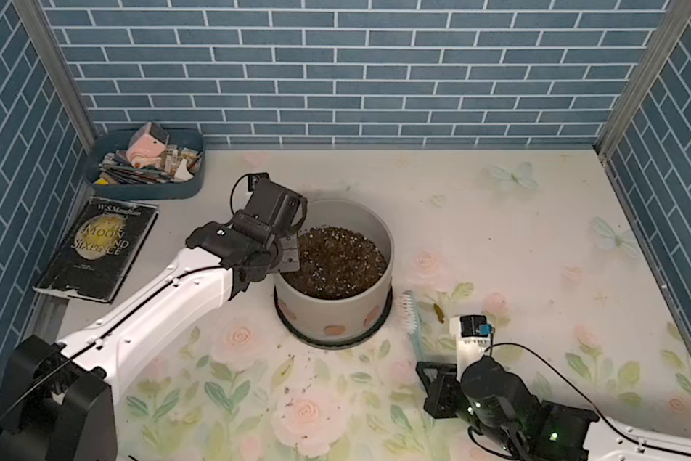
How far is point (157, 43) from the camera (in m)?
1.063
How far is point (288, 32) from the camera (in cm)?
103.5
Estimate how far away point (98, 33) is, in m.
1.046
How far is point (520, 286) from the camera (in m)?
1.005
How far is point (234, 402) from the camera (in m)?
0.870
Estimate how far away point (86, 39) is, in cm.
104.8
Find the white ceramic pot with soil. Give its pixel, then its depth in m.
(343, 287), 0.885 m
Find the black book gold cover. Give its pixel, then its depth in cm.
(95, 258), 101.9 cm
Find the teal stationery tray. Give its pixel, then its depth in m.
(125, 165), 1.148 m
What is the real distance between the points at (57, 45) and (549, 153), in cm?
108.3
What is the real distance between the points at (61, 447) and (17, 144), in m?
0.708
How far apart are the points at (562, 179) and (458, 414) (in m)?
0.665
